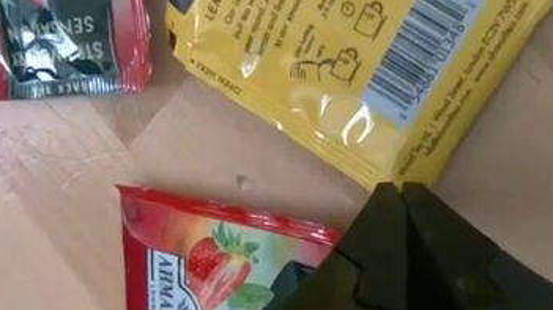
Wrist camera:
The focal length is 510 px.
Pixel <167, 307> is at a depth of 0.147 m.
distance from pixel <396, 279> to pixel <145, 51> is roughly 0.093 m
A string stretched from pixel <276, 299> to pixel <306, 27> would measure 0.067 m.
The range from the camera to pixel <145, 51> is 0.134 m.
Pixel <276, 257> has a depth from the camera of 0.128 m.
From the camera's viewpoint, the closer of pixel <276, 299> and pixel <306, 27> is pixel <306, 27>.
